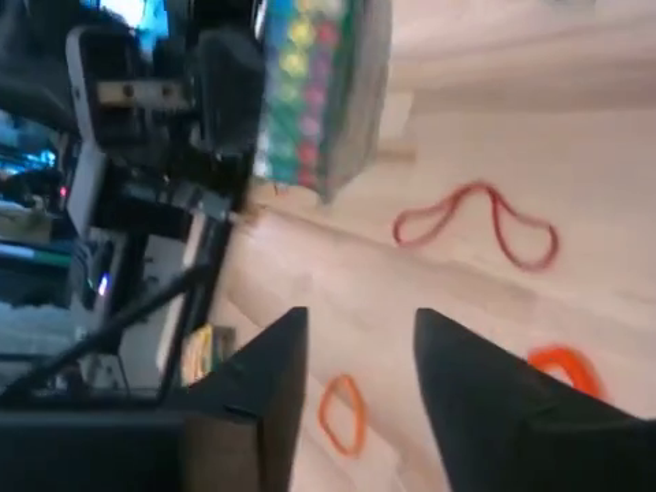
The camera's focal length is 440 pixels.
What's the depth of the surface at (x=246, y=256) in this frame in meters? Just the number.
0.591
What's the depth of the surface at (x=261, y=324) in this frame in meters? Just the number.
0.520
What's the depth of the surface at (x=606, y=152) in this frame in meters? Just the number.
0.243
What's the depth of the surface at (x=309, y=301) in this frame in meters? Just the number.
0.448
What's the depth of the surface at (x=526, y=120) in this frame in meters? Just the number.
0.288
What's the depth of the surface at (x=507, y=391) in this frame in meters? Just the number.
0.065
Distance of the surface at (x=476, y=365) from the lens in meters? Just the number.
0.074
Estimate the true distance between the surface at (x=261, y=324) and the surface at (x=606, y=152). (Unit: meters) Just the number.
0.389
